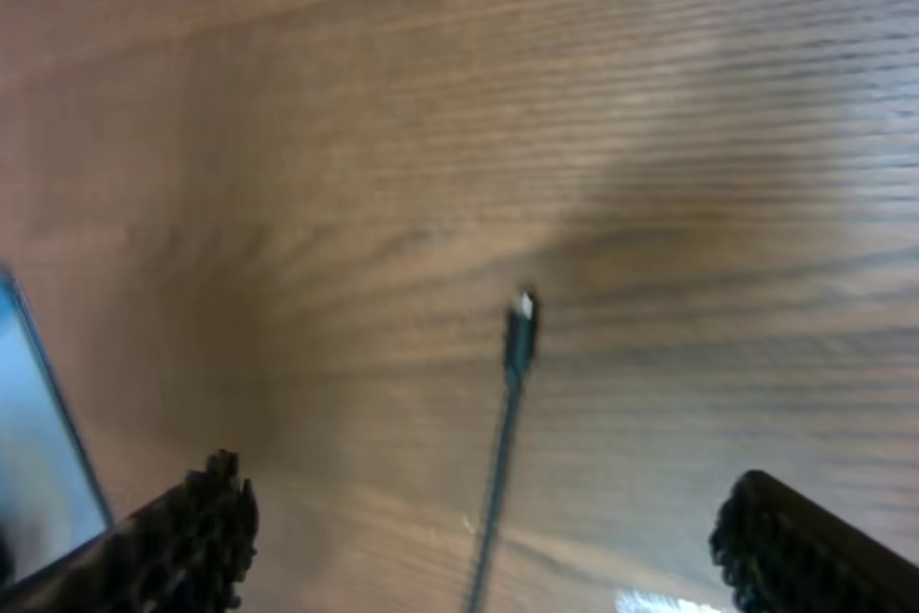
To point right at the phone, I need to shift 5.0 inches to the left and 1.8 inches down.
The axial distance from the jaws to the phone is 1.7 inches.
